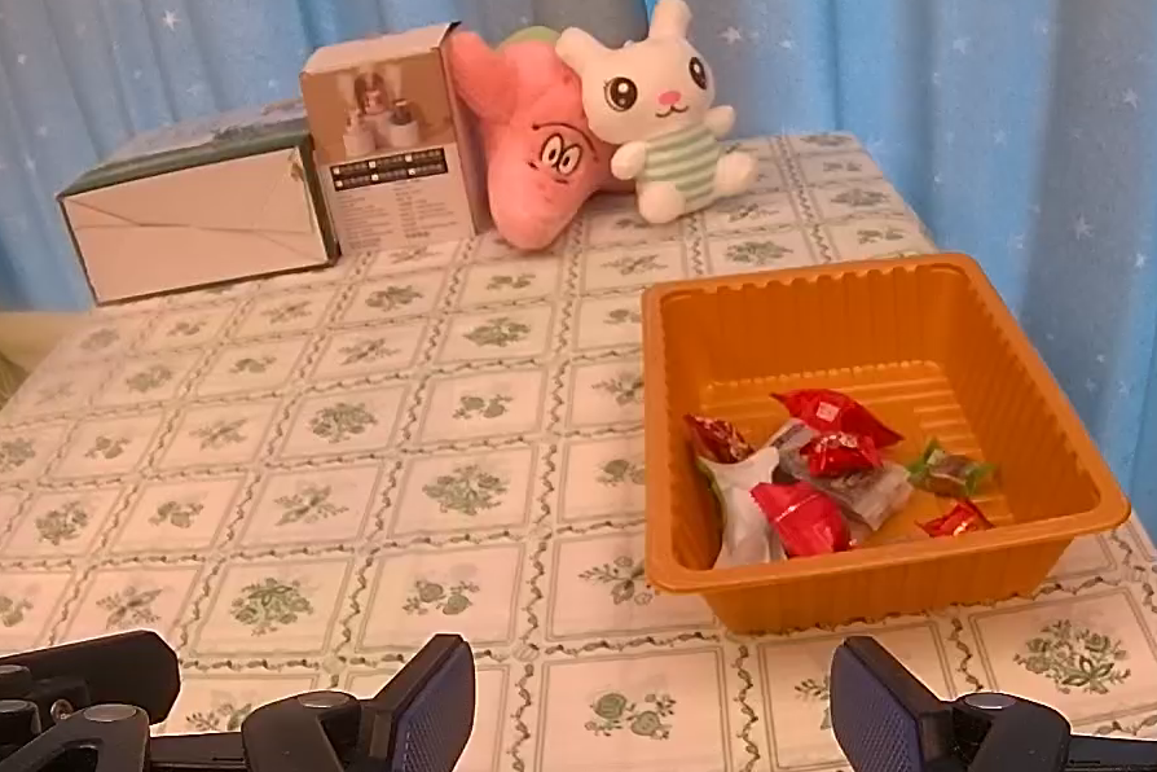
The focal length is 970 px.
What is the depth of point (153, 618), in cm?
50.5
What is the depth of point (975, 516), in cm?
47.8
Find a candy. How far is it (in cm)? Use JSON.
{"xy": [809, 525], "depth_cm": 44.1}
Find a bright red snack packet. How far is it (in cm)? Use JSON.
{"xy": [831, 455], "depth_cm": 49.7}
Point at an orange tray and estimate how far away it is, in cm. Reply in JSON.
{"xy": [916, 338], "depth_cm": 61.5}
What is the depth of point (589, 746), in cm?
41.1
